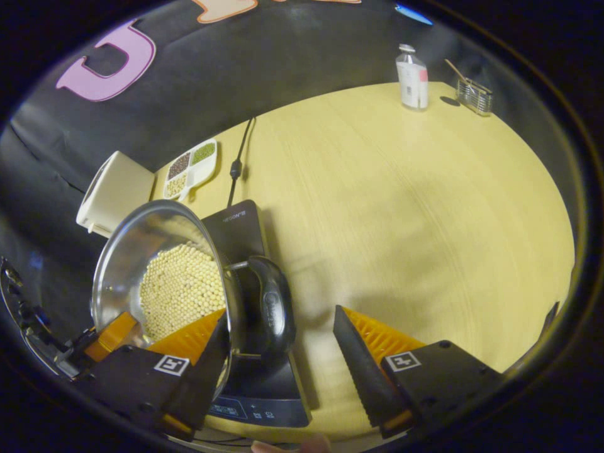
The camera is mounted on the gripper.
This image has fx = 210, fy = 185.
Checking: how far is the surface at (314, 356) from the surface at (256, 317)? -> approx 3.9 in
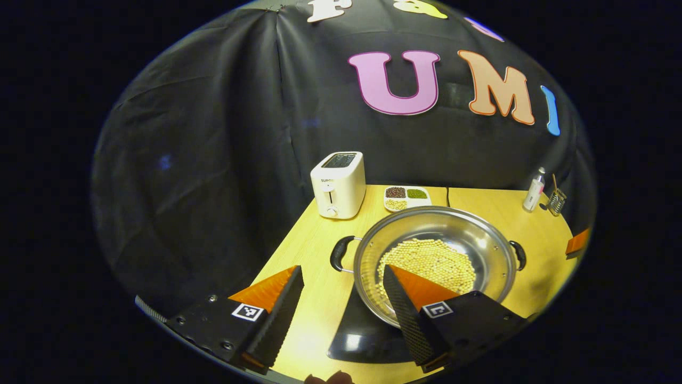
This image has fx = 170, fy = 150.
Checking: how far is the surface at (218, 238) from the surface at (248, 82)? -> approx 24.4 in
